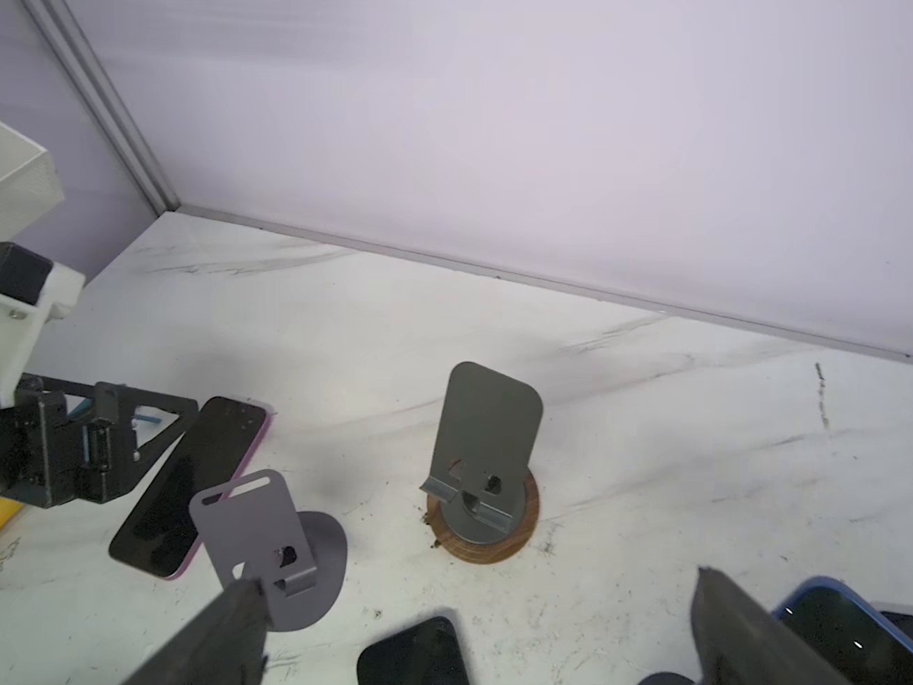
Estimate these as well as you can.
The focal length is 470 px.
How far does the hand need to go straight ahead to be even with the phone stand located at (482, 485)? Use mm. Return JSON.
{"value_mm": 191}
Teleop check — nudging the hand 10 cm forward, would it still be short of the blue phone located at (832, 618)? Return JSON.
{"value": false}
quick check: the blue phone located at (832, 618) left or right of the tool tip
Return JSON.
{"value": "right"}
